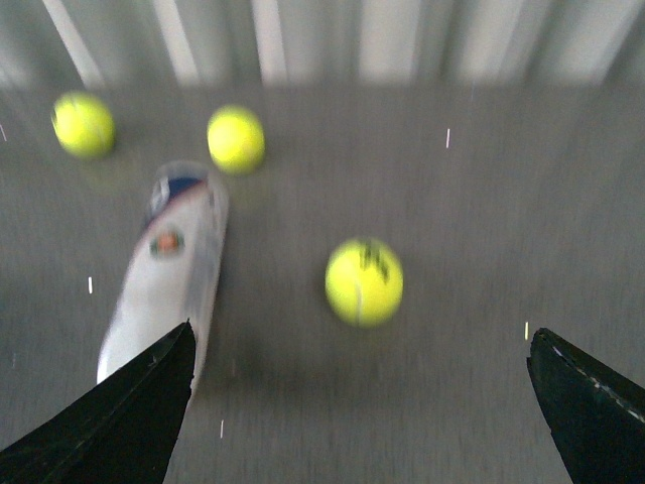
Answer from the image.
**Question:** What's the range from the camera to pixel (559,101)?
**Answer:** 0.591 m.

**Question:** Guess how far pixel (244,159) is from the lens.
**Answer:** 0.474 m.

**Question:** Let me check the distance from pixel (234,307) to pixel (398,115).
**Answer:** 0.366 m.

**Question:** Which is more close to camera, pixel (234,307) or pixel (341,170)?
**Answer:** Pixel (234,307).

**Question:** Going by depth from the camera, is pixel (398,115) the nearer one relative to pixel (588,191)?
**Answer:** No.

**Question:** Checking: how far is pixel (528,197) from my camera right now?
**Answer:** 0.461 m.

